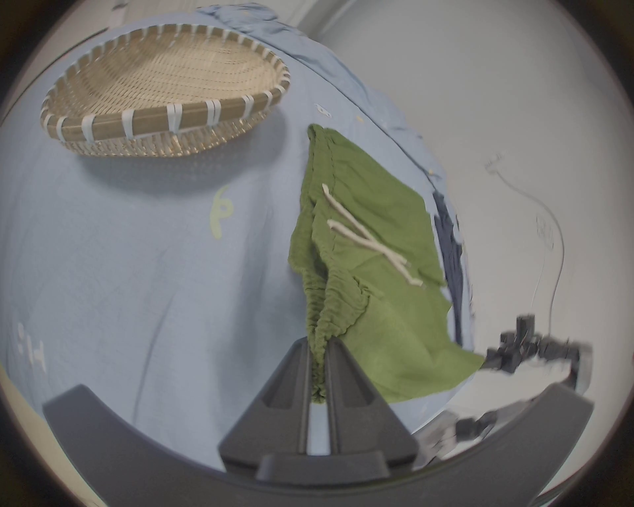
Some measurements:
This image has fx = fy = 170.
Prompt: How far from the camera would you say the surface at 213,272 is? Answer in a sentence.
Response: Along the camera's viewing axis, the surface at 213,272 is 0.125 meters out.

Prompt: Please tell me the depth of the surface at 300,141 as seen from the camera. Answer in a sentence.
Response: The photo places the surface at 300,141 at a depth of 0.234 meters.

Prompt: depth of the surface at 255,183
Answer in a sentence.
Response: The estimated depth of the surface at 255,183 from the camera is 0.169 meters.

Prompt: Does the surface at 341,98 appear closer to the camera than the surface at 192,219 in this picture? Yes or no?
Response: no

